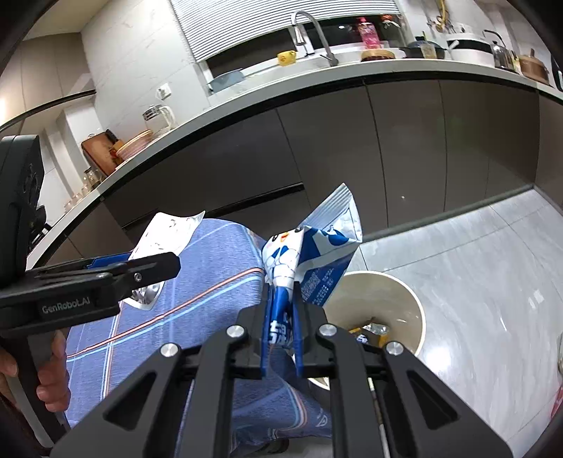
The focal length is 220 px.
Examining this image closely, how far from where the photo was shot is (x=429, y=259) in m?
0.793

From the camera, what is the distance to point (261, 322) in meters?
0.082

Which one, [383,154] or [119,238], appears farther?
[119,238]

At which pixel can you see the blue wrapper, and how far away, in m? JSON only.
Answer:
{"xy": [310, 261], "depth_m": 0.129}

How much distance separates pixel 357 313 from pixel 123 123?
179.0 cm

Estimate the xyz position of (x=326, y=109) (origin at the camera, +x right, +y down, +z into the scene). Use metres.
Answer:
(0.151, -0.432, 0.653)

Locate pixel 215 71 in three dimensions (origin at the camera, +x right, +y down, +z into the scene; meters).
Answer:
(-0.437, -1.065, 1.077)

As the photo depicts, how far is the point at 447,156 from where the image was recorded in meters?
0.703

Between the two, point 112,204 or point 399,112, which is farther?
point 112,204

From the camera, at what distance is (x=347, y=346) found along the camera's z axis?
6.6 cm

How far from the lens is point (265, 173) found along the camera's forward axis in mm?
814

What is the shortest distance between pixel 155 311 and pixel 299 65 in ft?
4.408

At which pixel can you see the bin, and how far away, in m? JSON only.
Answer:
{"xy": [419, 310], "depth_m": 0.239}

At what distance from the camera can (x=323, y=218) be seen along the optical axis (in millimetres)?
137

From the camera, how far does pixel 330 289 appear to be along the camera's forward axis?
5.88 inches

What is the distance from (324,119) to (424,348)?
33.90 inches

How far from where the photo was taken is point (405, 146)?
2.320 ft

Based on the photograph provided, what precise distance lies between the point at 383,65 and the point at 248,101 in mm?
503
